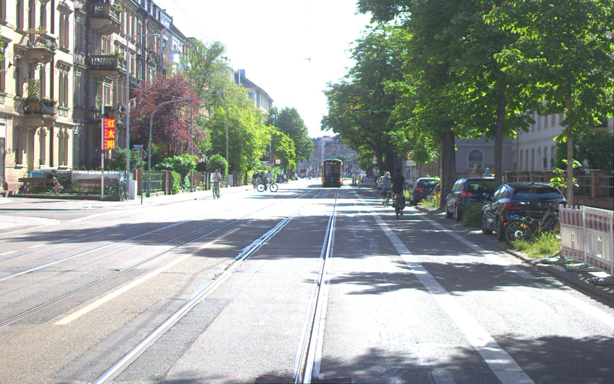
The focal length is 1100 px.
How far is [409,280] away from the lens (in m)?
15.9

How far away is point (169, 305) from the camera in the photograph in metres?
12.5

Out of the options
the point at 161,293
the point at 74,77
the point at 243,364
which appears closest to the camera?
the point at 243,364

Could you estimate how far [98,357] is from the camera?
9040 mm

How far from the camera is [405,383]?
814 centimetres

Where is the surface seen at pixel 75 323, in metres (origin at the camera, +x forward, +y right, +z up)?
(10.97, -2.30, -1.34)

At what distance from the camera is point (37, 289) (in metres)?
14.1

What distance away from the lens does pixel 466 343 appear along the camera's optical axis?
33.3ft

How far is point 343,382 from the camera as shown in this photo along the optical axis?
317 inches

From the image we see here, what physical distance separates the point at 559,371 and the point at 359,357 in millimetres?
1631

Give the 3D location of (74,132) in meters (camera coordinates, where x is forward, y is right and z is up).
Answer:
(68.52, -14.41, 3.42)

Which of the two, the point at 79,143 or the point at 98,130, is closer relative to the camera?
the point at 79,143

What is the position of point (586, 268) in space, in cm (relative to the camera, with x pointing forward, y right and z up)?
(1849, 475, -135)

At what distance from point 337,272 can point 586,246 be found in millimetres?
5026

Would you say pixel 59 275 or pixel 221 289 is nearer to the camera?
pixel 221 289

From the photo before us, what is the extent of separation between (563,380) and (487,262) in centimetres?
1157

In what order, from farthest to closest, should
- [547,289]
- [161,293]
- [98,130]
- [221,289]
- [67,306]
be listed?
[98,130], [547,289], [221,289], [161,293], [67,306]

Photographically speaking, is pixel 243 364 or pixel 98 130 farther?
pixel 98 130

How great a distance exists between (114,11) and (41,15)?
13.4m

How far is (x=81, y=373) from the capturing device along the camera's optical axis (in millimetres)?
8261

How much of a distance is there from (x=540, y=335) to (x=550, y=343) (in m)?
0.55

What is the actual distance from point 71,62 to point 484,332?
5885 cm

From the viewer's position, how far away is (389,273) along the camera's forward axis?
1695 cm
